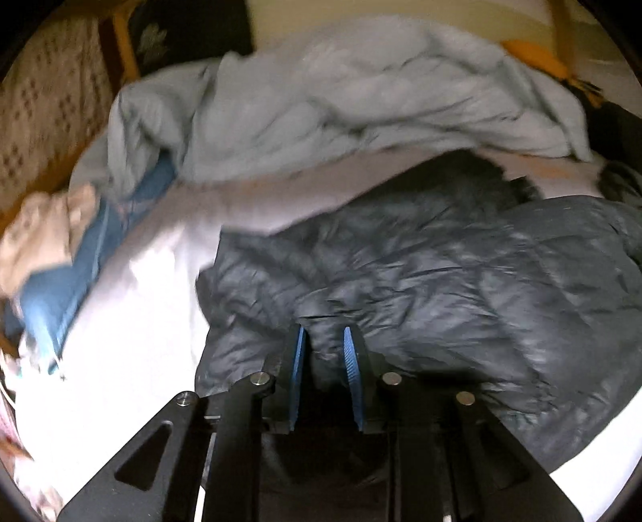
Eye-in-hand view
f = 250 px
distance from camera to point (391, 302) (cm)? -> 13.6 centimetres.
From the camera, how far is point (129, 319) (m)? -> Estimated at 0.228 metres.
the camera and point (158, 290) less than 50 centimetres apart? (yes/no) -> Yes.
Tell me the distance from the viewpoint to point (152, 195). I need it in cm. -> Its depth is about 45.6 centimetres.
